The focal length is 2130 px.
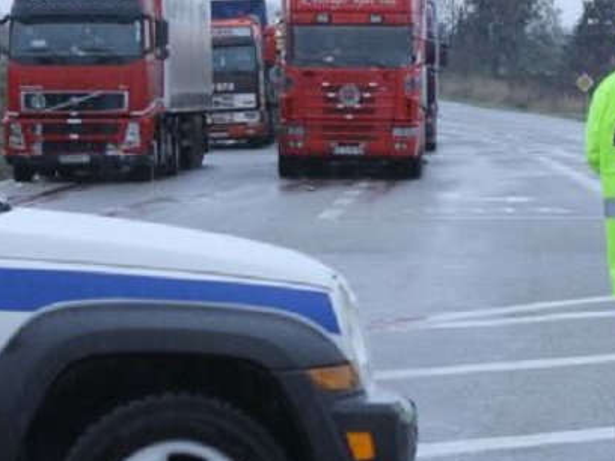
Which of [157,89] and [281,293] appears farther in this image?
[157,89]

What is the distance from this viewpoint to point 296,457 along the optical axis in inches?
257

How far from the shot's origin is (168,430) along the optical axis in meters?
6.27

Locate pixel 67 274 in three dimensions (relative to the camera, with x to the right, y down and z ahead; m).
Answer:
(-0.70, 0.13, 6.20)

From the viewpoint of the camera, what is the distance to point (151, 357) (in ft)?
20.9

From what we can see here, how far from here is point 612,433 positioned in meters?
10.1

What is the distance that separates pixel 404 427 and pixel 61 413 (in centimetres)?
104

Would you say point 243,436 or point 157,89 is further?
point 157,89

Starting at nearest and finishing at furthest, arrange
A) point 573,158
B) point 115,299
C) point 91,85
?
point 115,299, point 91,85, point 573,158

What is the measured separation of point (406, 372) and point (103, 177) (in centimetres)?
2486

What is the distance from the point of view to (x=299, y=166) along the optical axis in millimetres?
35640

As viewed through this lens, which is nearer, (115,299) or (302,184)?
(115,299)

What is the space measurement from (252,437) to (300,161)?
2904 cm

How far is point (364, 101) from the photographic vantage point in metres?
34.2

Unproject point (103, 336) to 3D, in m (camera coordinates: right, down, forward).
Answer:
(-0.59, 0.31, 6.15)

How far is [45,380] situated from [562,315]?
30.3 ft

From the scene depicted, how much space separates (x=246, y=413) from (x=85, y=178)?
30.4m

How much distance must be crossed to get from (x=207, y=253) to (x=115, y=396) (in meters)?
0.52

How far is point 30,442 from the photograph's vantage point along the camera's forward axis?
641cm

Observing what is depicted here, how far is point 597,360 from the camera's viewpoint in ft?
41.3

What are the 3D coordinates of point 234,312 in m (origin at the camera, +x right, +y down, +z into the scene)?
(-0.22, 0.24, 6.29)

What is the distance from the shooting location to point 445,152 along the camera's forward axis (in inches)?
1885

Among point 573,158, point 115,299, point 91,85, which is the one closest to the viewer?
point 115,299
